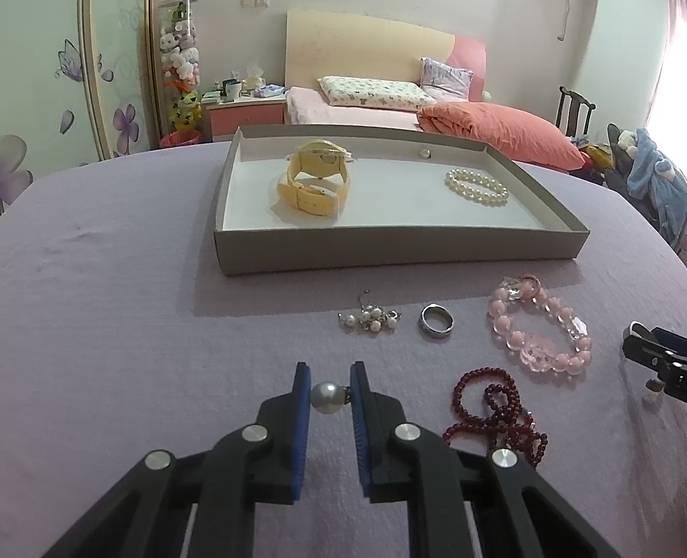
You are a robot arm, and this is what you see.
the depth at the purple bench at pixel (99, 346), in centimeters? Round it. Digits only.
15
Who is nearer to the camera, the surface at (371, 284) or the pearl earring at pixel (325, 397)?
pearl earring at pixel (325, 397)
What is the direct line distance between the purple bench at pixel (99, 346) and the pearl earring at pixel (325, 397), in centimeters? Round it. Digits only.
14
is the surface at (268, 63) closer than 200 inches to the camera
Yep
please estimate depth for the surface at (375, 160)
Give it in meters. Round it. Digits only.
0.35
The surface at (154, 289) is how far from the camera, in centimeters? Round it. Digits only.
18
